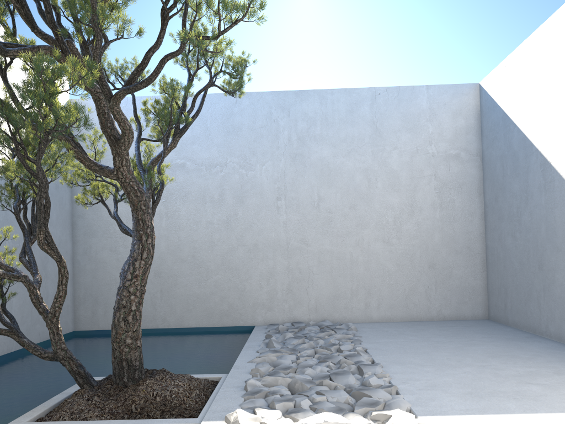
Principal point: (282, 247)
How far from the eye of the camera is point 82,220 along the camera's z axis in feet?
19.0

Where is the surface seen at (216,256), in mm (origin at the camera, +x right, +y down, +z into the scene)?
(-775, 112, 5740)

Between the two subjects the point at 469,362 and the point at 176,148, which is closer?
the point at 469,362

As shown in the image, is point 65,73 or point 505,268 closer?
point 65,73

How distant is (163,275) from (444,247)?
10.9 feet

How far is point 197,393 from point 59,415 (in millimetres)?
736

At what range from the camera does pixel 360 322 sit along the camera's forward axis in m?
5.68

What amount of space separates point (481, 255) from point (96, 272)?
4.52m

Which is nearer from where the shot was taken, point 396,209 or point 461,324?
point 461,324

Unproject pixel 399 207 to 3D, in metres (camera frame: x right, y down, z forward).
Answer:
(1.36, -0.46, 5.70)

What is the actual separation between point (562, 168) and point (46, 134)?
3831 millimetres

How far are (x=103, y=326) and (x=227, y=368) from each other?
8.60 ft

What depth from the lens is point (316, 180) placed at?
225 inches

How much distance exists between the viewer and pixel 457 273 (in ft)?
18.6

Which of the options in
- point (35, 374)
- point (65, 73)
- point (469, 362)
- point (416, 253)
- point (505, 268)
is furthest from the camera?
point (416, 253)

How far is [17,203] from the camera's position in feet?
10.1

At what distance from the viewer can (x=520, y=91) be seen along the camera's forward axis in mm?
4695

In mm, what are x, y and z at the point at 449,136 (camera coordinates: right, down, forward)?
(1949, -1299, 5697)

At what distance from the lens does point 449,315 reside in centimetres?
566

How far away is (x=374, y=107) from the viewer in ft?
18.8

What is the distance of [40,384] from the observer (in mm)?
3435

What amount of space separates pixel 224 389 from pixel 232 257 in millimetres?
2871

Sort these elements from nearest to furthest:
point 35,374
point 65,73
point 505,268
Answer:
1. point 65,73
2. point 35,374
3. point 505,268
